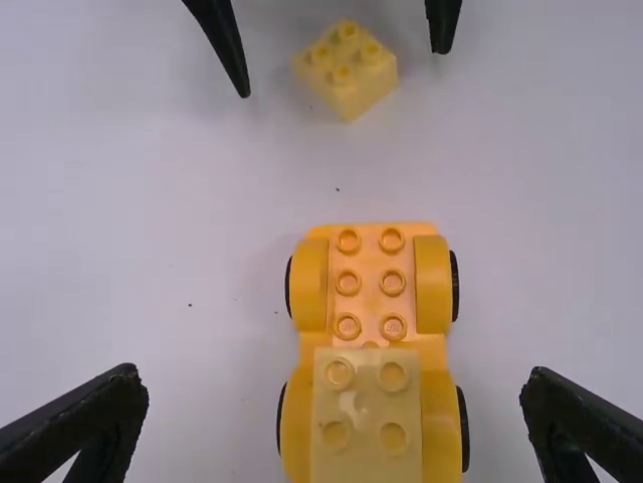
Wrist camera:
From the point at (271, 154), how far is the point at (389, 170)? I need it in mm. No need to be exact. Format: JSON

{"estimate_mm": 59}

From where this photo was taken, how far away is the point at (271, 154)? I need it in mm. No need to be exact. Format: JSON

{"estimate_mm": 195}

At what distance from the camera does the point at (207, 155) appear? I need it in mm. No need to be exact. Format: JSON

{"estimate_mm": 201}

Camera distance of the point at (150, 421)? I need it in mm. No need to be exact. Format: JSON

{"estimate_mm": 163}

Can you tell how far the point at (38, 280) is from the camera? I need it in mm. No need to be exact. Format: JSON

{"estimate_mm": 194}

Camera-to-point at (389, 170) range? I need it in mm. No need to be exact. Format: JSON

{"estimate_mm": 181}

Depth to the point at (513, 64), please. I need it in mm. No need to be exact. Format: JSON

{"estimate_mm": 189}

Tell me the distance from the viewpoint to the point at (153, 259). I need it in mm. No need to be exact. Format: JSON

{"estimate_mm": 187}

